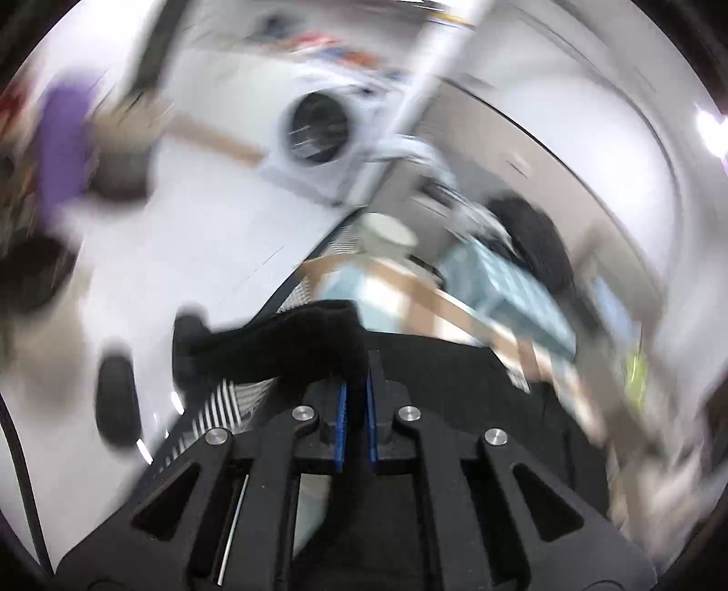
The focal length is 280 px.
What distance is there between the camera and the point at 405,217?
1.688m

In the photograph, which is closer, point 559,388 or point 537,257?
point 559,388

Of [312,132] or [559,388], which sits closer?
[559,388]

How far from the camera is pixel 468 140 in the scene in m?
1.936

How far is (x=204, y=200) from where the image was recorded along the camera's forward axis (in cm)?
139.8

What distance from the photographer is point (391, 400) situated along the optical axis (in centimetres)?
8.4

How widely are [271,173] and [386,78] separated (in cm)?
113.0

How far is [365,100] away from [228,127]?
125.0cm

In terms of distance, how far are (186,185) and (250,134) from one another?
2.808 ft

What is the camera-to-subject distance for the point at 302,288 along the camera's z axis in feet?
1.373

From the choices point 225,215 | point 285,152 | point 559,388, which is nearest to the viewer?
point 559,388

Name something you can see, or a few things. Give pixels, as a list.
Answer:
- slipper (113, 400)

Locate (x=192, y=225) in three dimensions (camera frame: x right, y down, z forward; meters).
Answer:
(-0.782, -0.296, 1.182)

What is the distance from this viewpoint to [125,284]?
75.8 cm

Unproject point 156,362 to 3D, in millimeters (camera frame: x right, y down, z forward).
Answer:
(-570, 218, 644)

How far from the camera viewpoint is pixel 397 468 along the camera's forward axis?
2.44 inches

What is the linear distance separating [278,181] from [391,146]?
97.5 centimetres

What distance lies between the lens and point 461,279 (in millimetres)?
1349
